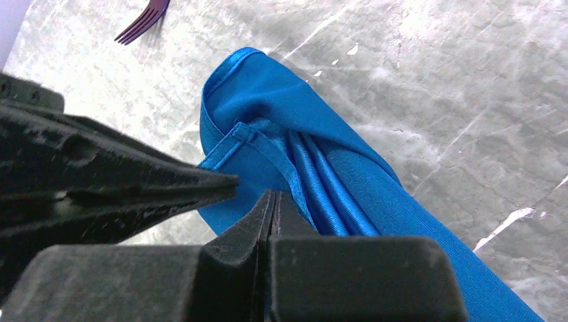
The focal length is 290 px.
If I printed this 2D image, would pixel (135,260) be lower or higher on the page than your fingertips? In the 2D image, pixel (135,260) appears lower than the fingertips.
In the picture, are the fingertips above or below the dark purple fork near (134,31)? The fingertips appear below the dark purple fork near (134,31) in the picture.
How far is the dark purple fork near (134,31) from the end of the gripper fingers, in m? It measures 0.180 metres.
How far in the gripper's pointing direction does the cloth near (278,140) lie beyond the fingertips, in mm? 20 millimetres ahead.
